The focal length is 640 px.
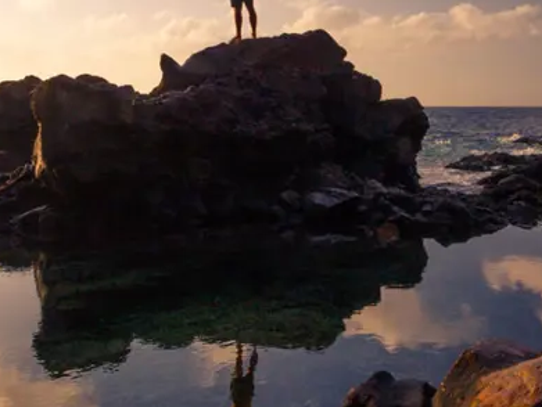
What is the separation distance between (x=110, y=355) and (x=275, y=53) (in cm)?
1819

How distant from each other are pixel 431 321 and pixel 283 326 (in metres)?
3.04

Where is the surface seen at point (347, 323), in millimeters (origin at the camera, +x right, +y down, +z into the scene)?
(1607, 2433, 13453)

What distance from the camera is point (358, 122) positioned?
29.0 m

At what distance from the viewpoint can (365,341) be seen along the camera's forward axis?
482 inches

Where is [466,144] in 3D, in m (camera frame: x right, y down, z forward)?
(24.51, -7.38, 77.69)

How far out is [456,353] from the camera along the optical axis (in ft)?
37.2

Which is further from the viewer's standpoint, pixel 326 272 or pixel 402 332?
pixel 326 272

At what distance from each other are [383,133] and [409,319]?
57.5 ft

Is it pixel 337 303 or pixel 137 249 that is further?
pixel 137 249

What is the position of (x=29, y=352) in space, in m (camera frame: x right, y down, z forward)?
(-4.22, 2.57, 12.09)

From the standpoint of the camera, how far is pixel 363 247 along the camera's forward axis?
21.5 m

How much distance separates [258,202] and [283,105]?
4090 mm

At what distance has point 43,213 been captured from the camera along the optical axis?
23.8m

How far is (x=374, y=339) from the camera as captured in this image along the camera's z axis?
12.3 meters

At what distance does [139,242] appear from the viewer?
22816mm

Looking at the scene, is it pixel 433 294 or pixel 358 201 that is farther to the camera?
pixel 358 201

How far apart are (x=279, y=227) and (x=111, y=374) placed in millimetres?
13746

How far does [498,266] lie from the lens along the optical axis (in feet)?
59.1

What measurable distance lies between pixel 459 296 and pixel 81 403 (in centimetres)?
890

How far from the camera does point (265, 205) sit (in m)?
25.5

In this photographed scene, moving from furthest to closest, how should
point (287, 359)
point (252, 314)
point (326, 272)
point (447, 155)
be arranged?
point (447, 155)
point (326, 272)
point (252, 314)
point (287, 359)

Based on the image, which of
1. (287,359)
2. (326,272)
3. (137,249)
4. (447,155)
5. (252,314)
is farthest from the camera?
(447,155)
